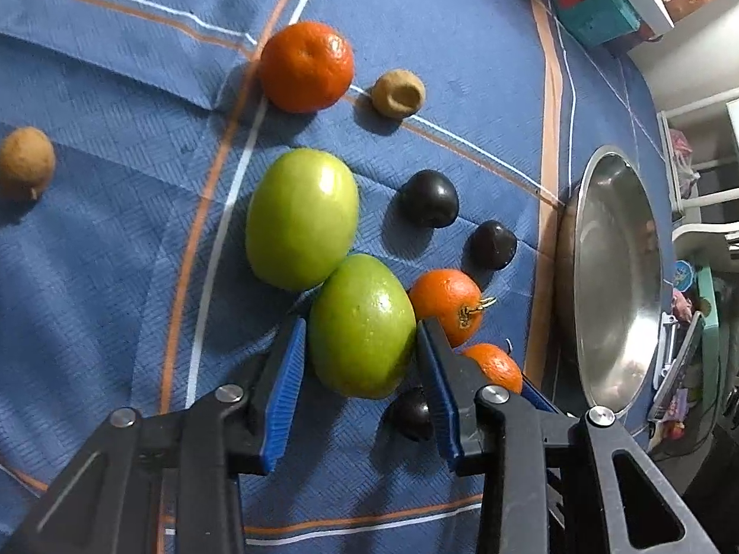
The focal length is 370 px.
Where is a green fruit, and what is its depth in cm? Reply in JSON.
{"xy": [362, 324], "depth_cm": 11.3}
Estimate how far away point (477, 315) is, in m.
0.149
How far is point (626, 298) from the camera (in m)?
0.294
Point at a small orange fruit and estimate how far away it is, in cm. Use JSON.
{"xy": [306, 67], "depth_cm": 12.6}
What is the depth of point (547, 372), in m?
0.213
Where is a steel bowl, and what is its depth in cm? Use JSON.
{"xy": [609, 276], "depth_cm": 27.8}
